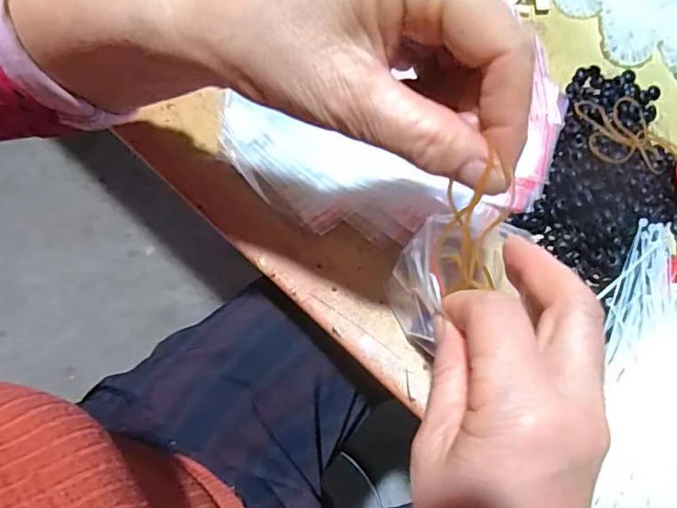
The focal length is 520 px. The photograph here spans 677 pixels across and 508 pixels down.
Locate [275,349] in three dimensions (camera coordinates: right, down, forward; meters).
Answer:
(-0.048, 0.077, 0.416)

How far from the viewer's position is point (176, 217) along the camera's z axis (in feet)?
3.823

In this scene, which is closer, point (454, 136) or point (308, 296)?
point (454, 136)

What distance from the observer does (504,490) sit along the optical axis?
144 millimetres

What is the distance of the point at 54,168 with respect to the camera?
1.258 meters

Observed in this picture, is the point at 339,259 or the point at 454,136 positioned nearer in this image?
the point at 454,136

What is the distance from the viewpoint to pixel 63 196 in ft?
4.063

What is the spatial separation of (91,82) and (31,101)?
0.127 ft

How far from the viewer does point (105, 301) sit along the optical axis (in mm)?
1120

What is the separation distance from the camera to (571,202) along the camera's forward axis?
316 mm

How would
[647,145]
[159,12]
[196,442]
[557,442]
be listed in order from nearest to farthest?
[557,442] < [159,12] < [647,145] < [196,442]

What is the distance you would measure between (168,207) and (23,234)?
308mm

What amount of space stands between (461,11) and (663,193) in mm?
229

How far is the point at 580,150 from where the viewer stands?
327 mm

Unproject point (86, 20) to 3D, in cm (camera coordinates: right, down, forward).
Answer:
(-9.0, -8.4, 21.8)

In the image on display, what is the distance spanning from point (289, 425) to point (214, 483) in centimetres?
7.1

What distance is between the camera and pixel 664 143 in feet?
1.104

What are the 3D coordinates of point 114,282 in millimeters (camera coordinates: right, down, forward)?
(-443, 66, 1129)

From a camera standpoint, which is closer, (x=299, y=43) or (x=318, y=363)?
(x=299, y=43)

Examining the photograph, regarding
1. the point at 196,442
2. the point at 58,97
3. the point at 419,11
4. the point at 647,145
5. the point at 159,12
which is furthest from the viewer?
the point at 196,442

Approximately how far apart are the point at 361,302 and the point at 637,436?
0.597 ft

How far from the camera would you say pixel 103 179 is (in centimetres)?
123.2

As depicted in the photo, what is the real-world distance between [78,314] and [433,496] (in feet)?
3.609
